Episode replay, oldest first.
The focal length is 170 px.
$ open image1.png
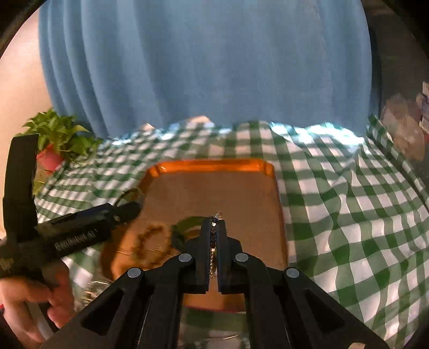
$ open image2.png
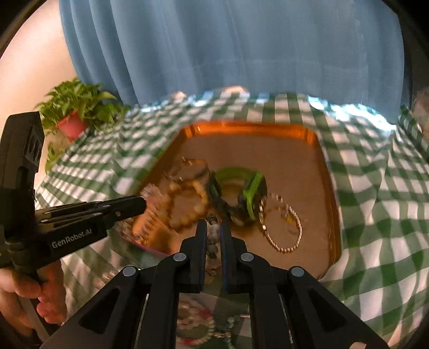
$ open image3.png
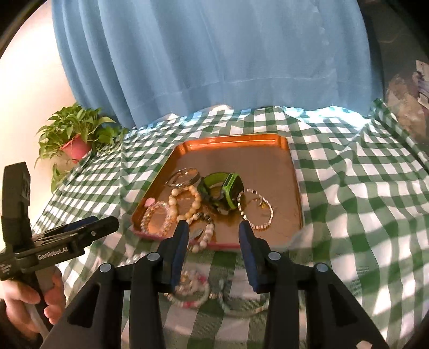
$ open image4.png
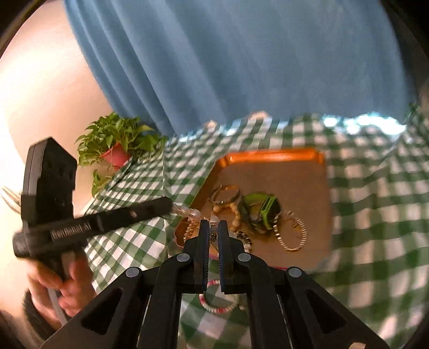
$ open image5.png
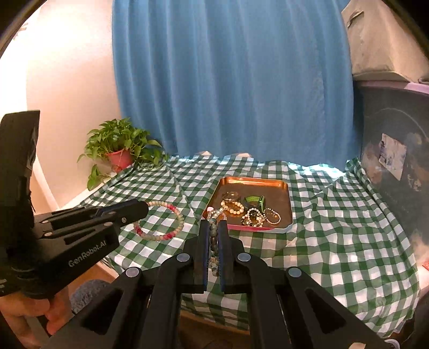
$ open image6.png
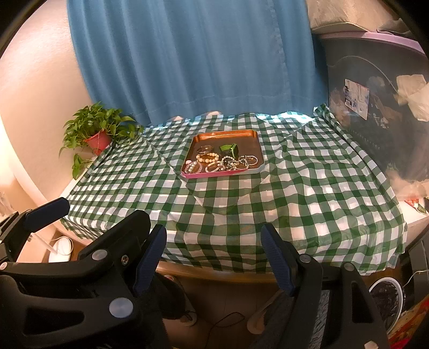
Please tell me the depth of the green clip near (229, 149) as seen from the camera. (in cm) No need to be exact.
52
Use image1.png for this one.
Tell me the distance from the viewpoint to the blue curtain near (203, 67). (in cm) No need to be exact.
34
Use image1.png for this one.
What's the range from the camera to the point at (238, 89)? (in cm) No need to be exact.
35
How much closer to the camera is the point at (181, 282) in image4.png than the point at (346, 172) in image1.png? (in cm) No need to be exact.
16
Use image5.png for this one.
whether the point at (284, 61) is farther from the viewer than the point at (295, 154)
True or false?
False.
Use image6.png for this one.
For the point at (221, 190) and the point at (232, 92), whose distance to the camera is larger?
point at (232, 92)
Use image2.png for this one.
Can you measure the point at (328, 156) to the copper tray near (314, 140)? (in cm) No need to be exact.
4
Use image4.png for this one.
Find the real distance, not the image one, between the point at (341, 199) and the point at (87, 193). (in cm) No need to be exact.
100
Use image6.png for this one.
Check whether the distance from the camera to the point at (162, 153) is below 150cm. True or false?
True.
